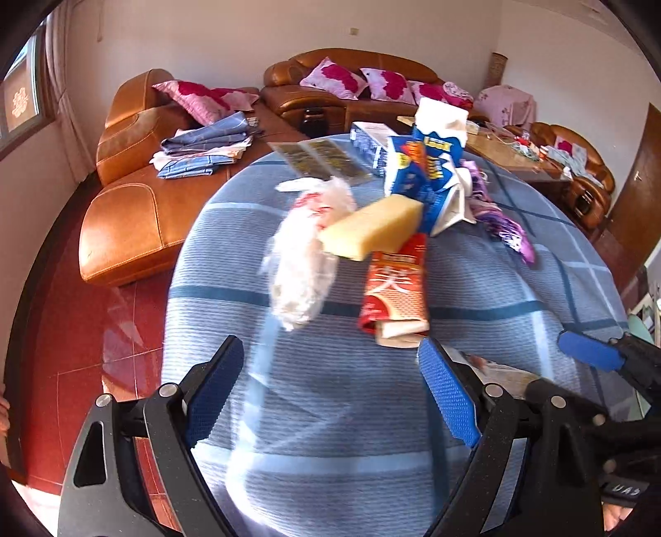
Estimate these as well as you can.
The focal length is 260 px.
Given a maximum jaw aperture of 80 millimetres, is the yellow sponge narrow enough to be grasped between the jaws? yes
So if the red packet at pixel (393,312) were to go to where the blue checked cloth at pixel (329,439) is, what's that move in the camera's left/right, up/down and forward/back? I need it in millimeters. Positive means left and down and forward. (39, 59, -44)
To get to the yellow sponge, what vertical direction in the photo does the red packet need to move in? up
Toward the blue checked cloth at pixel (329,439): does the yellow sponge go closer to the camera or farther from the camera? closer
